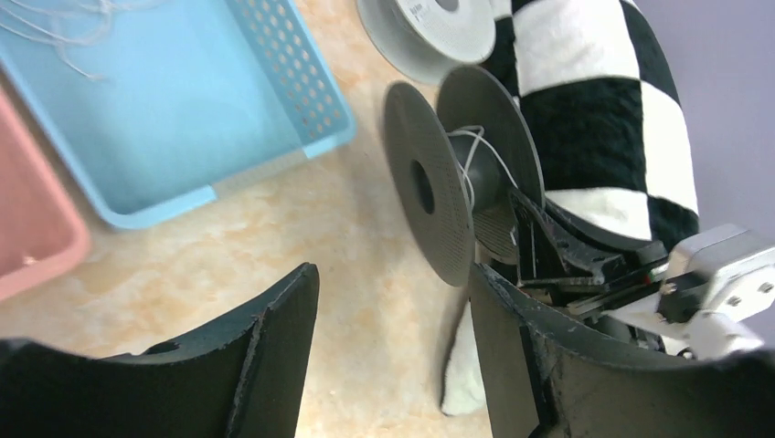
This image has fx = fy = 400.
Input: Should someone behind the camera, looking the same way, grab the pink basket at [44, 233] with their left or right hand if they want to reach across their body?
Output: right
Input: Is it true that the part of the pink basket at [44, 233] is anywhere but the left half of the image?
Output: no
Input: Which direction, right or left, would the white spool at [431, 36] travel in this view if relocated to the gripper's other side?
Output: left
